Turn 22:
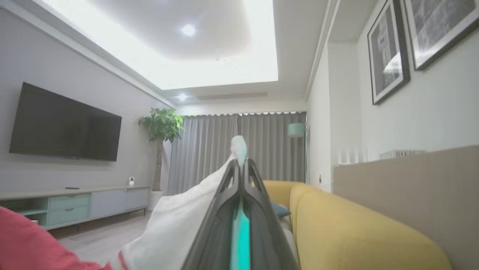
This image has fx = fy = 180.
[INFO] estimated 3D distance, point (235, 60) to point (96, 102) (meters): 2.11
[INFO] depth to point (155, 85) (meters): 3.44
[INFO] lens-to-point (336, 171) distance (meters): 1.51
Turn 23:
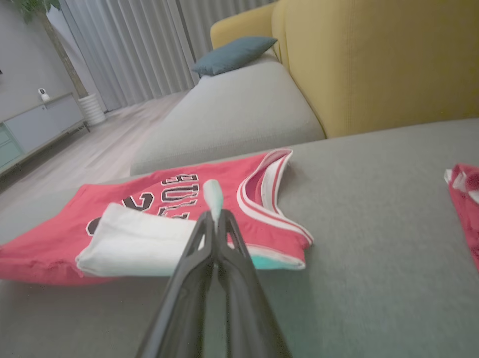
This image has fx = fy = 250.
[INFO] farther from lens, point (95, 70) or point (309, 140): point (95, 70)
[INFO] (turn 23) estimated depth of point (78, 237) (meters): 0.31
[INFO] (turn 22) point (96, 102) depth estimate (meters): 2.59
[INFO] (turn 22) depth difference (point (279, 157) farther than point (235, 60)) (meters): 1.01
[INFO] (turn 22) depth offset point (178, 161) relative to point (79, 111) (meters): 2.03
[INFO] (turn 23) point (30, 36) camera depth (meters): 2.68
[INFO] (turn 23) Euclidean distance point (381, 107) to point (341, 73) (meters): 0.11
